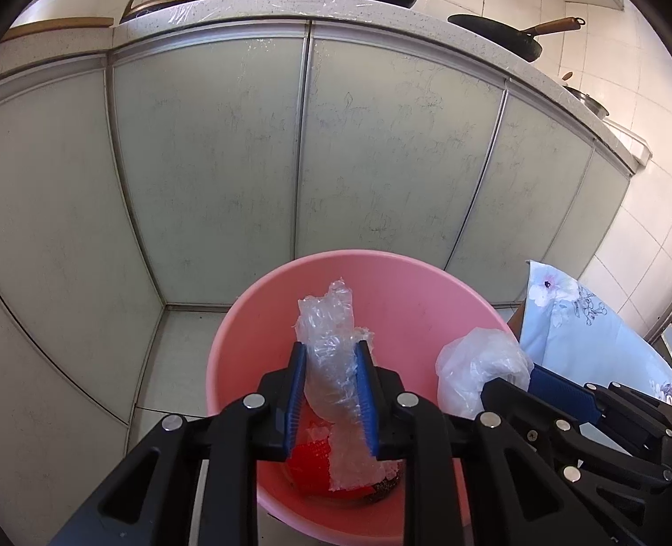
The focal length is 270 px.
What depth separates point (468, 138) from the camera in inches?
18.08

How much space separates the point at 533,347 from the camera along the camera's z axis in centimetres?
20.9

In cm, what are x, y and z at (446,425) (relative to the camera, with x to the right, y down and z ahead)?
(3.3, 4.5, 6.7)

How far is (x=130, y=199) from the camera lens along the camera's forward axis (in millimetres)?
452

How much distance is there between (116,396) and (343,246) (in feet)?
2.044

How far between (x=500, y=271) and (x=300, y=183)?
641 millimetres

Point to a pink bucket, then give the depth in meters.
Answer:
(377, 265), 0.243 meters

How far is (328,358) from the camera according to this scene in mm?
111

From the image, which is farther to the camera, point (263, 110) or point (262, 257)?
point (262, 257)

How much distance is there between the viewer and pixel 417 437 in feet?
0.198

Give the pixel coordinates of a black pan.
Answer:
(501, 35)

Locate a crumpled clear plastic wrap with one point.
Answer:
(328,331)

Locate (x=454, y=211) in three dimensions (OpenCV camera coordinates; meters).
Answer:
(0.276, -0.144, 0.579)

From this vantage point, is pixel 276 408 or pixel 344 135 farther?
pixel 344 135

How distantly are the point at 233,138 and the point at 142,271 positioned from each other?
1.300 feet

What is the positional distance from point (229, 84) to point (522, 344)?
21.81 inches

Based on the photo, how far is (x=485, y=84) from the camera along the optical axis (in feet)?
1.237

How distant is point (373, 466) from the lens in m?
0.108

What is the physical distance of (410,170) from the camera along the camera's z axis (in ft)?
1.659
